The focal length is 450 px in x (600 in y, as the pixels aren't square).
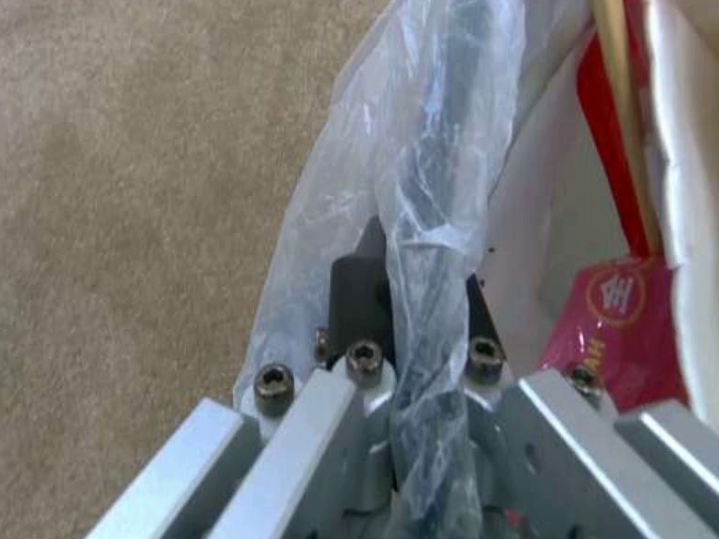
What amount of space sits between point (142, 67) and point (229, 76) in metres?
0.077

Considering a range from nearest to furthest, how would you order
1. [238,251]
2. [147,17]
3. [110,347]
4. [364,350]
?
[364,350]
[110,347]
[238,251]
[147,17]

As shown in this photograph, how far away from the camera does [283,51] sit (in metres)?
0.444

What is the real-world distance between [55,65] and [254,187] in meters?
0.196

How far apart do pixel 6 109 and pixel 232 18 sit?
0.206 m

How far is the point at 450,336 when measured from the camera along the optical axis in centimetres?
10.2

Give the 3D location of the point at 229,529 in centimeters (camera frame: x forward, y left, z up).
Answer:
(6.2, 1.8, -2.7)

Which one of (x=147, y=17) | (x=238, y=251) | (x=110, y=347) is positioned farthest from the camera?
(x=147, y=17)

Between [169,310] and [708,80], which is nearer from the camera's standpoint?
[708,80]

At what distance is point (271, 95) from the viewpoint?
1.402ft

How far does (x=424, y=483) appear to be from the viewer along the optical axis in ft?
0.314

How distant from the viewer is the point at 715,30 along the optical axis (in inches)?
4.19

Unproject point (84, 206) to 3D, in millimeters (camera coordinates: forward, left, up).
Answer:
(362, 224, 38)

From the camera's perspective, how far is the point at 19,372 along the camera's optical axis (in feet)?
1.052

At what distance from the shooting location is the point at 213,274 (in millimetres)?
369

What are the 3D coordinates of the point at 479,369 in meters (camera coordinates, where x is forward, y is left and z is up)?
(0.101, -0.027, -0.017)

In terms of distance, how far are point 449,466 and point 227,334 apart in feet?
0.954

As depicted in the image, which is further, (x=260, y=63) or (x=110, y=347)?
(x=260, y=63)

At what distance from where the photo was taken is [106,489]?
0.313 metres

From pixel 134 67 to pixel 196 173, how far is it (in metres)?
0.101

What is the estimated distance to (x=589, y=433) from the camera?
0.248 feet

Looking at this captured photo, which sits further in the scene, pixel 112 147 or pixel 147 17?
pixel 147 17
